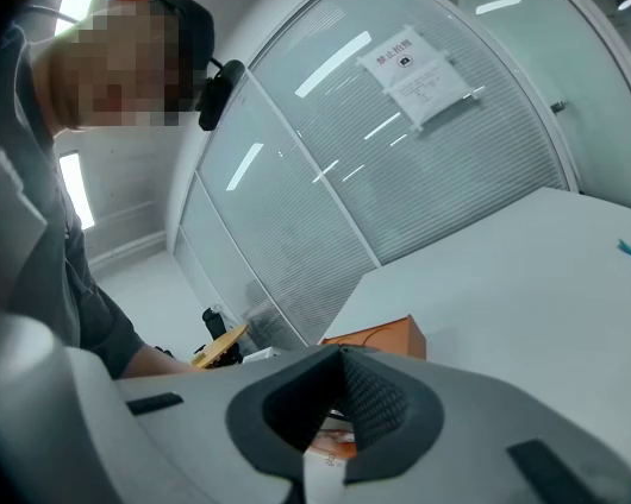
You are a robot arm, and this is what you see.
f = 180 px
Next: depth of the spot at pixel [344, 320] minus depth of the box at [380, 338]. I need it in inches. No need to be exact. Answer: It's 13 inches farther away.
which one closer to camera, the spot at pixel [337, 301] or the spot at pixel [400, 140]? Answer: That would be the spot at pixel [400, 140].
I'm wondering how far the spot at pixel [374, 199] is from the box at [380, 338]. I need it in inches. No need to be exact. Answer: Roughly 28 inches in a straight line.
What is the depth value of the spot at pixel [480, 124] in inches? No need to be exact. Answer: The spot at pixel [480, 124] sits about 18 inches away.
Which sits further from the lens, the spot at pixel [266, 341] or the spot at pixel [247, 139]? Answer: the spot at pixel [266, 341]
